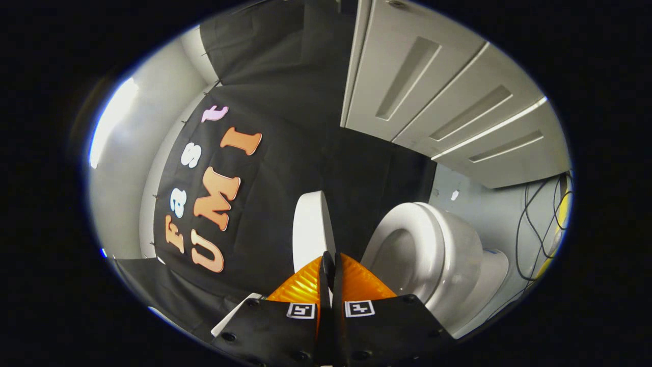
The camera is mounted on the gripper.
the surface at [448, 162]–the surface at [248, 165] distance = 97.6 cm
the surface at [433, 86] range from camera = 14.7 cm
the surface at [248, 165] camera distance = 91.1 cm
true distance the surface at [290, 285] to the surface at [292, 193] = 81.2 cm
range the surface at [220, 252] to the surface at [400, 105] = 121.6 cm
